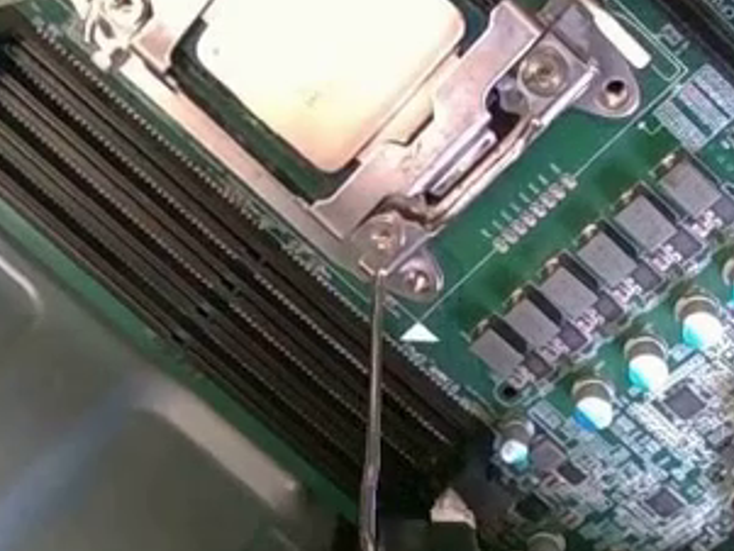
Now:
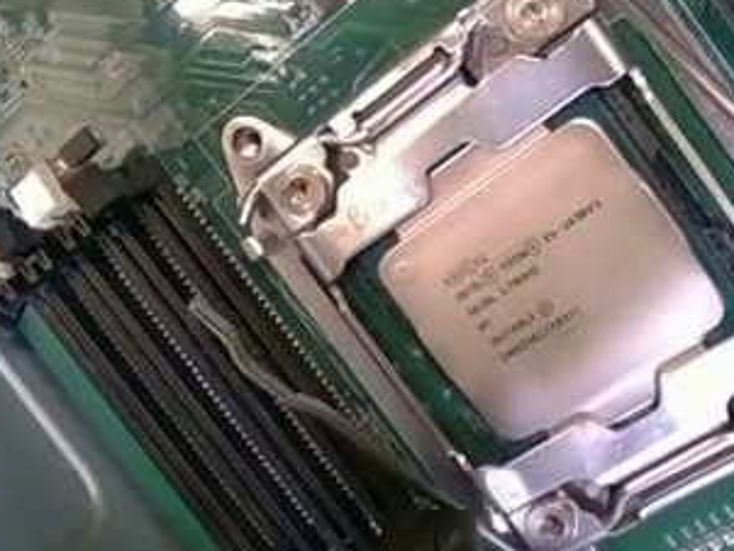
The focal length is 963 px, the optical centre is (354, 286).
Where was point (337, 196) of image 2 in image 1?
[151, 0]
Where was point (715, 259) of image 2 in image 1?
out of view
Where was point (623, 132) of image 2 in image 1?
out of view
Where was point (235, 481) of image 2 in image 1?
[142, 264]
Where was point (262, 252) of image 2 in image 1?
[111, 64]
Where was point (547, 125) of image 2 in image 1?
out of view
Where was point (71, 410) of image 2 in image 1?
[4, 236]
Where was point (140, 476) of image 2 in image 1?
[71, 279]
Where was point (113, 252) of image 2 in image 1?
out of view
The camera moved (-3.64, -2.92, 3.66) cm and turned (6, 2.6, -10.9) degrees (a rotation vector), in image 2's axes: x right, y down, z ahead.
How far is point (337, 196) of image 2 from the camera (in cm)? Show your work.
In image 1: (151, 0)
Lens distortion: small
With the camera's turn undone = (151, 0) rotated by (-6, -2.6, 10.9) degrees = (159, 68)
Parallax in x = 159 - 337 = -178 px
Pixels from centre = 159 - 354 = -195 px
Depth = (focal length · move right - pixels from centre · move ahead) / parallax = (963 · (-3.64) - (-195) · 3.66) / (-178) = (-3505.32 - (-713.7)) / (-178) = -2791.62 / (-178) = 15.7 cm
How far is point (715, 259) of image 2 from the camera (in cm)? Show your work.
In image 1: out of view, so can't triangulate
Depth by eye ≈ 14.6 cm
